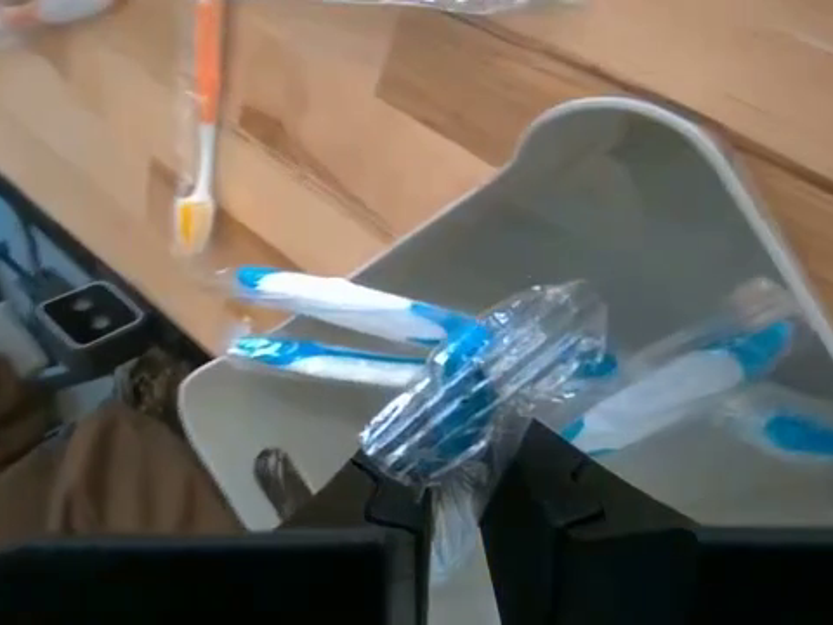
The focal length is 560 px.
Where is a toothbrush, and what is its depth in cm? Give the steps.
Location: (347, 304)
Edge pixels: (347, 326), (358, 284)
Size in the image = √((358 - 347)² + (326 - 284)²) = 43 px
Physical size ≈ 1.3 cm
Depth = focal length × physical size / size in the image = 560 × 1.3 / 43 = 16.9 cm
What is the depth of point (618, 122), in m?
0.167
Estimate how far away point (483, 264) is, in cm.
20.9
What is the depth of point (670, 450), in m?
0.189
